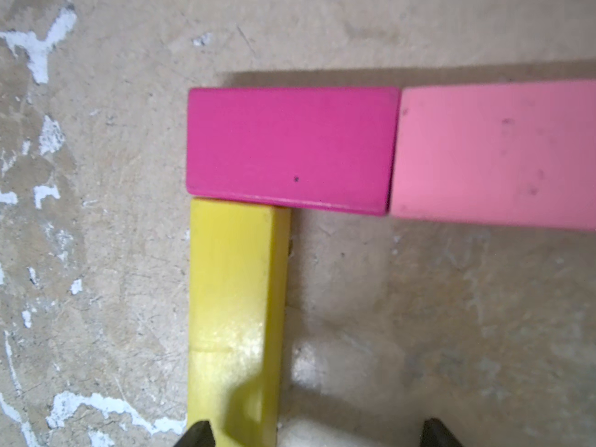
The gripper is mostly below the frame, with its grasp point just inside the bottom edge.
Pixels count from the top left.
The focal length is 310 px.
Q: what's the side-to-side gap from the fingers to the pink block at <556, 152>
Answer in cm. Tell me briefly.
A: My estimate is 5.1 centimetres to the right.
Q: Vertically, in the gripper's view, how far is the pink block at <556, 152> from the jaws' center line in cm? Tell me briefly.
A: 7.8 centimetres up relative to the gripper axis.
Q: Which way is the magenta block at <289, 148> from the fingertips, left or right, and how far in cm? Tell me briefly.
A: For the magenta block at <289, 148>: 0.7 centimetres to the left.
Q: Find the offset of the long yellow block at <232, 331> from the fingertip point, expressed in the gripper frame. Answer in cm. Tell me briefly.
A: 2.6 centimetres to the left, 2.7 centimetres up and 1.5 centimetres forward.
